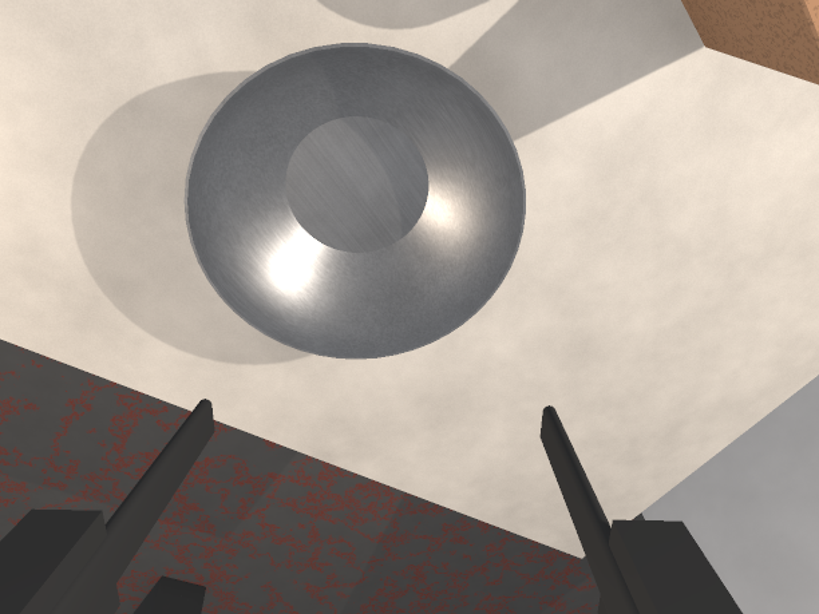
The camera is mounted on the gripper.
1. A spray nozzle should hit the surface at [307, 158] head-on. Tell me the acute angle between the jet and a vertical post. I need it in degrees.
0°
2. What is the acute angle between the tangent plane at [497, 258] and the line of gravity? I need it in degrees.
22°
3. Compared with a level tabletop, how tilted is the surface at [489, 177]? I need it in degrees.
50°
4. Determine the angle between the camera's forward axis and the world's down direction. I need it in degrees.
34°
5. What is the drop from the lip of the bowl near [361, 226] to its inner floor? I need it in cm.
4.3 centimeters
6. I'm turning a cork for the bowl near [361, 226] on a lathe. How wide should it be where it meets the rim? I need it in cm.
14.2 centimeters
